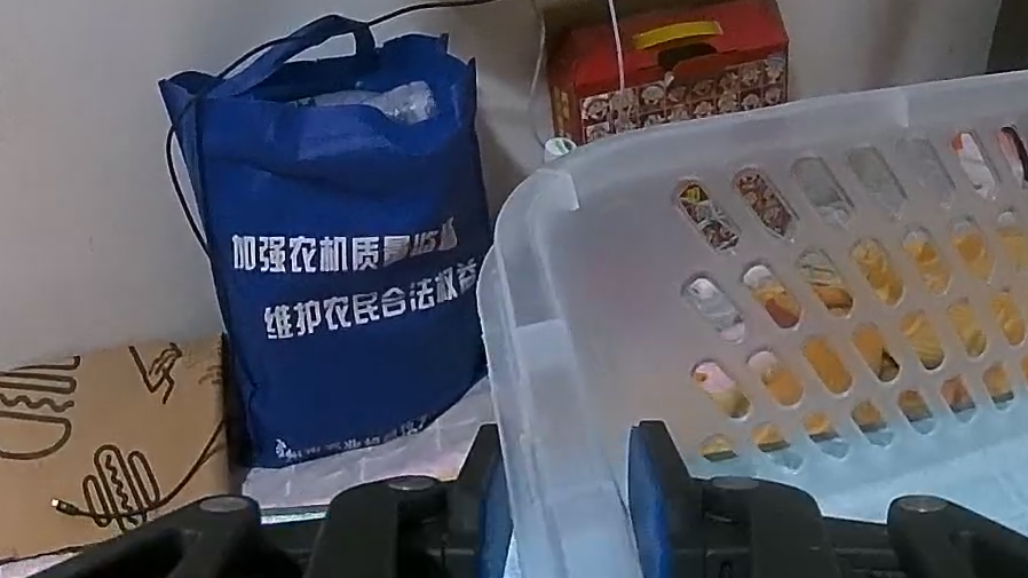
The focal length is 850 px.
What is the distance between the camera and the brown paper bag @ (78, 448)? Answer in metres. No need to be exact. about 0.69 m
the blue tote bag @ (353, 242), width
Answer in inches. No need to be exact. about 10 in
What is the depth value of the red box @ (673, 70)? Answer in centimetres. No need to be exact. about 85 cm
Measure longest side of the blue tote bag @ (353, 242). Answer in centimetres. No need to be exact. about 38 cm
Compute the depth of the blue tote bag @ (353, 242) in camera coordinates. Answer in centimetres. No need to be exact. about 67 cm
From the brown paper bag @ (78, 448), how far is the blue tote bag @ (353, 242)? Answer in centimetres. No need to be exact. about 35 cm
